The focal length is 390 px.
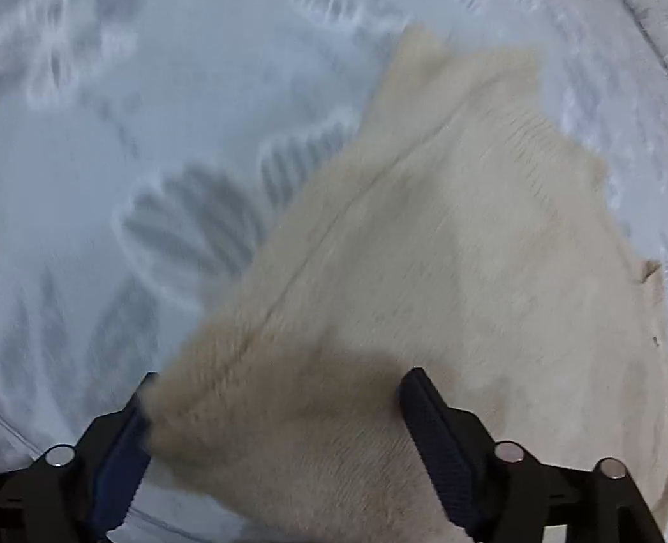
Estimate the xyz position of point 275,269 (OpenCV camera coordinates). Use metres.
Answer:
(-0.016, 0.000, 0.109)

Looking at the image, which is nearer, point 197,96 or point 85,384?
point 85,384

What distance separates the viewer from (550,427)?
0.511ft

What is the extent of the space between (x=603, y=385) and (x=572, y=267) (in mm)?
72

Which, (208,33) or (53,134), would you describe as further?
(208,33)

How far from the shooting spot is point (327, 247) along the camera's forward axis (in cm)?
11.5

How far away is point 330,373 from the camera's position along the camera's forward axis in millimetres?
119

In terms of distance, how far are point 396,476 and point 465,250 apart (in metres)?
0.088

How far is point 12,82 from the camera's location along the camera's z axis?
0.102 m

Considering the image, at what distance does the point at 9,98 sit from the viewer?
0.101m

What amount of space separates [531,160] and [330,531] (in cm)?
19.2

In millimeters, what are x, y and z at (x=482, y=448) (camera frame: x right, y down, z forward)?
(35, 40, 80)

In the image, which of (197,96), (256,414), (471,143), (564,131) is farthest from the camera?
(564,131)

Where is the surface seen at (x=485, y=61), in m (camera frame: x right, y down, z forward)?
(0.080, -0.105, 0.169)

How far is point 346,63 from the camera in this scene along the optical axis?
0.172 m

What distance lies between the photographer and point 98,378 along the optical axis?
4.34 inches

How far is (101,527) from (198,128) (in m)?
0.133

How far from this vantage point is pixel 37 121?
0.107 m

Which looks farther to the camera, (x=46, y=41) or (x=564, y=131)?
(x=564, y=131)

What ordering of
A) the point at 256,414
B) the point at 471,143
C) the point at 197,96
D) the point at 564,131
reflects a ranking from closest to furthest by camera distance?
the point at 256,414 → the point at 197,96 → the point at 471,143 → the point at 564,131

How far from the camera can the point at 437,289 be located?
0.461ft

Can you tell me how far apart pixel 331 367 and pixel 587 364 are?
0.151 metres
